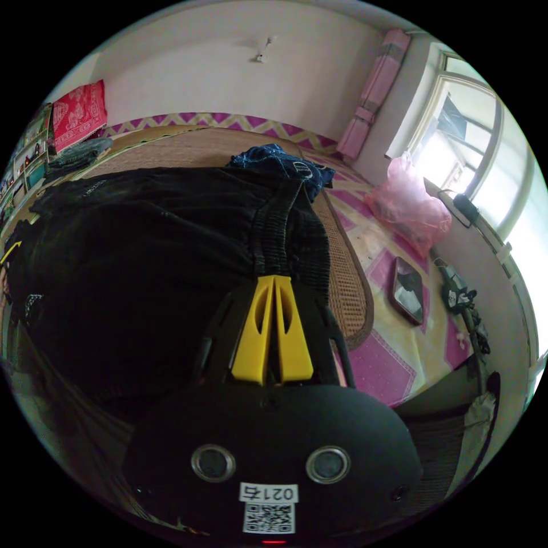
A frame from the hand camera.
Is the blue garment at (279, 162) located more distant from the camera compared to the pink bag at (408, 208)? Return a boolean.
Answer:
false
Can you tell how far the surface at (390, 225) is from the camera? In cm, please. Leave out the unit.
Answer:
63.4
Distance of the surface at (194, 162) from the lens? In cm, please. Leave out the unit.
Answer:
51.2
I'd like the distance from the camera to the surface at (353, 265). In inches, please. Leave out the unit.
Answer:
13.6
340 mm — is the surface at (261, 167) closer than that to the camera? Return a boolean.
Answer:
false
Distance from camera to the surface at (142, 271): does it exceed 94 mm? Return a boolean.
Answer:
true
